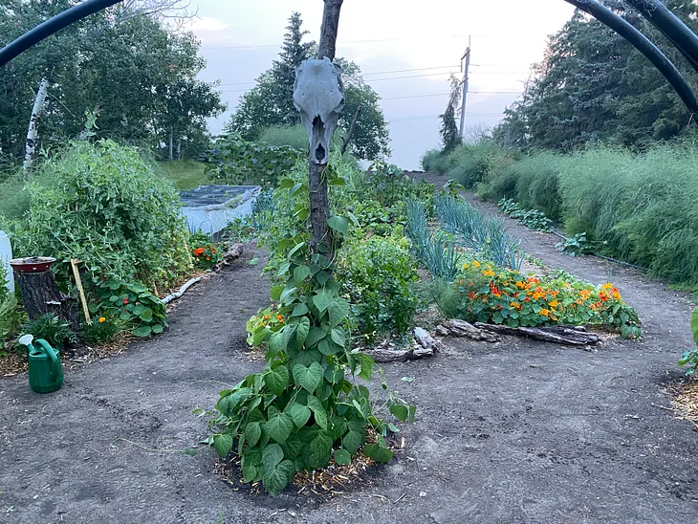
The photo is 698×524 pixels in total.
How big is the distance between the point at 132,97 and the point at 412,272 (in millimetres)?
16574

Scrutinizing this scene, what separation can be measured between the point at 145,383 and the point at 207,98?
19915mm

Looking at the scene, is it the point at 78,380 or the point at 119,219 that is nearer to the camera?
the point at 78,380

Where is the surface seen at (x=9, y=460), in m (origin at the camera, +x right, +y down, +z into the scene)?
(-1.71, 1.00, 2.55)

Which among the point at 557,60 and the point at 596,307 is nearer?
the point at 596,307

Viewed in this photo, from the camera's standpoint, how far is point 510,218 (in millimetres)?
13312

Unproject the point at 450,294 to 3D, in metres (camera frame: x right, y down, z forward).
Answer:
(0.92, 0.29, 4.59)

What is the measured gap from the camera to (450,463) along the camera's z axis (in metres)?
2.46

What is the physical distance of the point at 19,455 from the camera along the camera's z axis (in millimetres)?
2596

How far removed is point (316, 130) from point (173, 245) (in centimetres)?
433

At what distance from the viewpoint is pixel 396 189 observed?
11.3 m

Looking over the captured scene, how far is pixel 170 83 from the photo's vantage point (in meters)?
19.0

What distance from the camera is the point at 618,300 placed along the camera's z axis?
15.2 ft

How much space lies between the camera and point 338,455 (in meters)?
2.29

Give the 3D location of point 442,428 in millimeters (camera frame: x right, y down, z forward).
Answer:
(513, 917, 2795)

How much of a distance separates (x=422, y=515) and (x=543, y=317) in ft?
9.05

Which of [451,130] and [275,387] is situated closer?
[275,387]

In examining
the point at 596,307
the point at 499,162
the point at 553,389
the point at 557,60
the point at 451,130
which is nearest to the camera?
the point at 553,389

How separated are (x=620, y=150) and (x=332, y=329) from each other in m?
12.7

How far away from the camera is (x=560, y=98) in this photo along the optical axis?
70.7 feet

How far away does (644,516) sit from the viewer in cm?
208

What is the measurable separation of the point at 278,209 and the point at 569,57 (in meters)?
19.7

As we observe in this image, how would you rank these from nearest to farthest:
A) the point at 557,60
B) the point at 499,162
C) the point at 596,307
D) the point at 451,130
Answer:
the point at 596,307 < the point at 499,162 < the point at 557,60 < the point at 451,130
